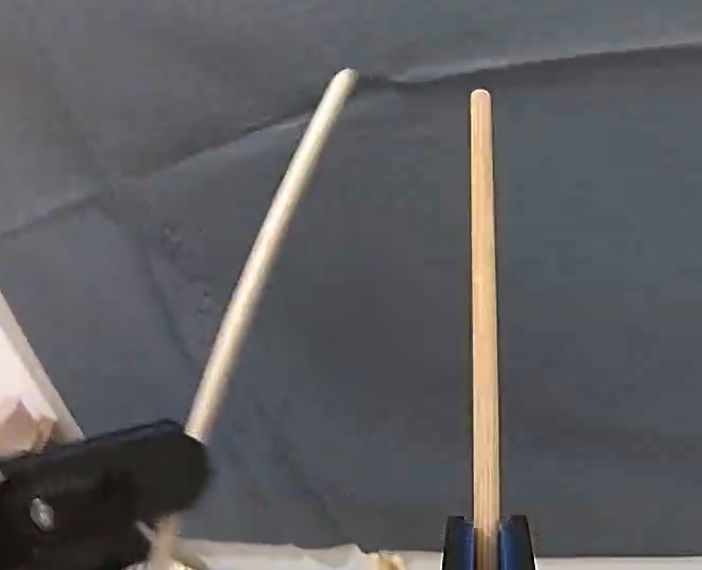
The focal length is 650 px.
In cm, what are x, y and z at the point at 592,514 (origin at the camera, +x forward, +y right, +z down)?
(35.5, 14.4, 13.8)

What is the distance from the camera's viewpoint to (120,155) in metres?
0.35

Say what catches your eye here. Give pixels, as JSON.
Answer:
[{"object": "tan wooden chopstick", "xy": [484, 330]}]

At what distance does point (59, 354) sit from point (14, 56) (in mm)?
233

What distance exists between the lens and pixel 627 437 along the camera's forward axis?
1.040 ft

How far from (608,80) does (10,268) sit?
16.75 inches

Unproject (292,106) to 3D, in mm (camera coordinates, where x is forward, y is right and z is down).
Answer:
(297, -29, -84)

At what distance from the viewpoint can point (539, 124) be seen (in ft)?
0.84

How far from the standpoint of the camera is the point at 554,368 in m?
0.31

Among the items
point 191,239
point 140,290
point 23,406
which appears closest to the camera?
point 191,239

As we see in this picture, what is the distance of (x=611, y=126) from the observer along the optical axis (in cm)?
24.5

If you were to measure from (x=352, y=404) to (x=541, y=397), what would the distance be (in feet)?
0.37

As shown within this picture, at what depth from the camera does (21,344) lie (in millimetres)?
500

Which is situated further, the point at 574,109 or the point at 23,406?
the point at 23,406

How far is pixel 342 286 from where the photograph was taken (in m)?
0.34

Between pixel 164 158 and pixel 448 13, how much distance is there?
171 millimetres

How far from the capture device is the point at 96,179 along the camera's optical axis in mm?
370
